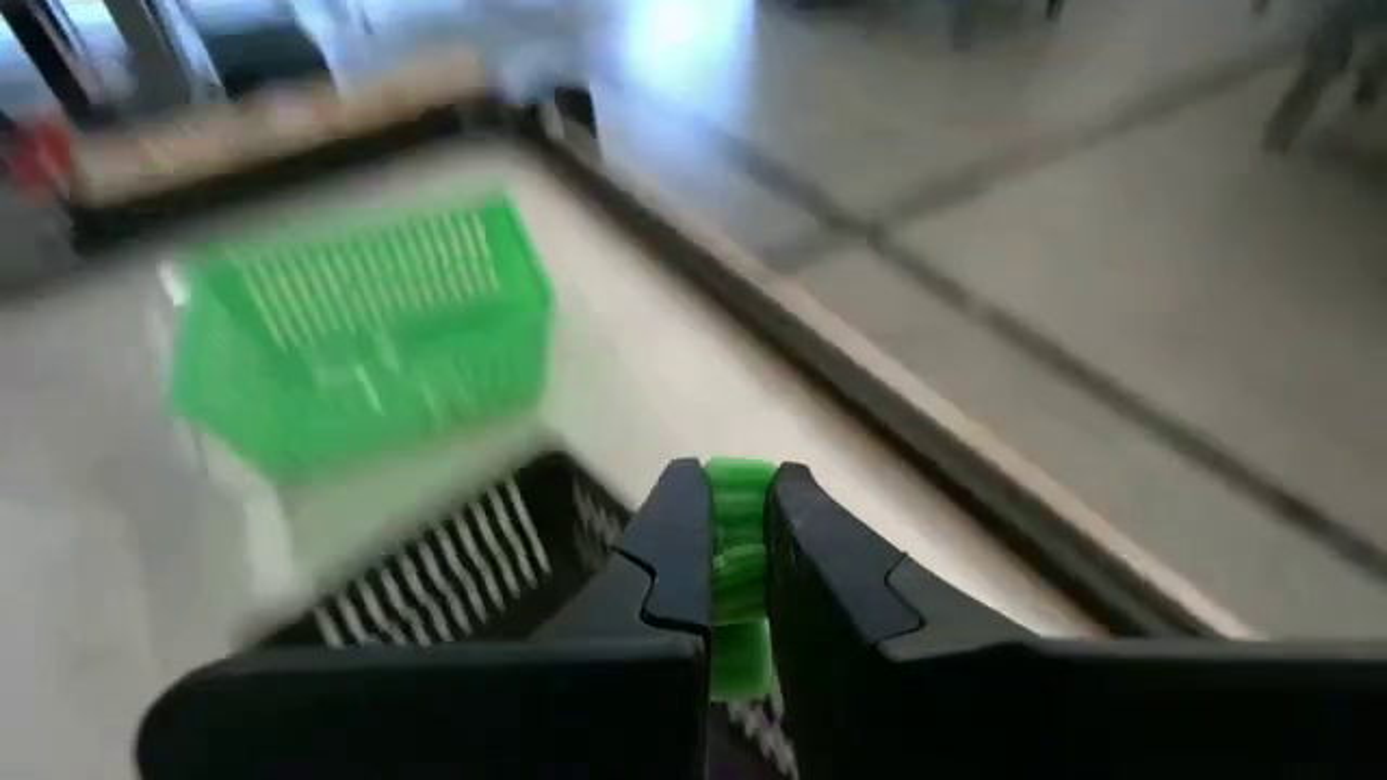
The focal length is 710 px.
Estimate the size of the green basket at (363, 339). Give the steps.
Real size ≈ 15.0 cm
Edge pixels: (174, 376), (552, 311)
Apparent size = √((552 − 174)² + (376 − 311)²) = 384 px
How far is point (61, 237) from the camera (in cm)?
41.0
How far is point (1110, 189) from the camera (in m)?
2.08
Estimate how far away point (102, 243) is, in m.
0.41
